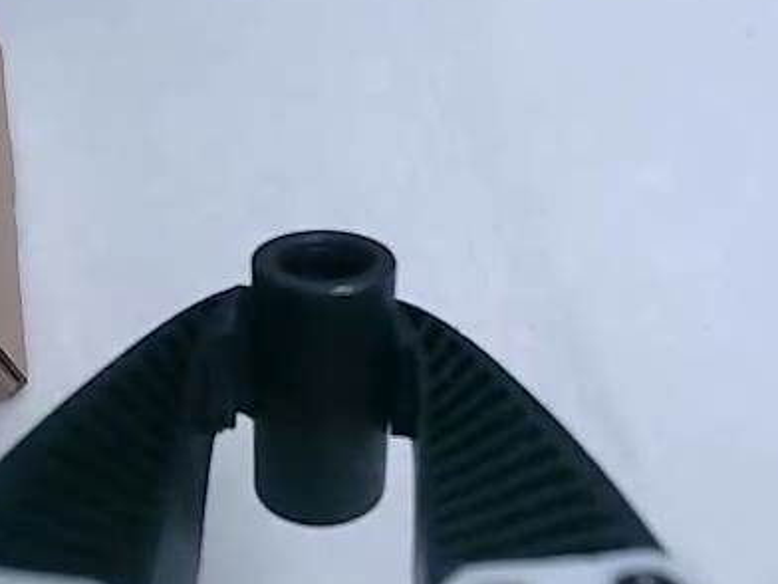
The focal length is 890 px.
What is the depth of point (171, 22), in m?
0.31
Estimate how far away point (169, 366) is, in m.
0.11
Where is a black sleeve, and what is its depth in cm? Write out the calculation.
Position in the image: (324, 374)
Opposite edges: (323, 526), (336, 232)
Span in pixels = √((336 - 323)² + (526 - 232)²) = 294 px
Real span ≈ 4.3 cm
Distance = focal length × real span / span in pixels = 890 × 4.3 / 294 = 13.0 cm
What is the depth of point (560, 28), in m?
0.27
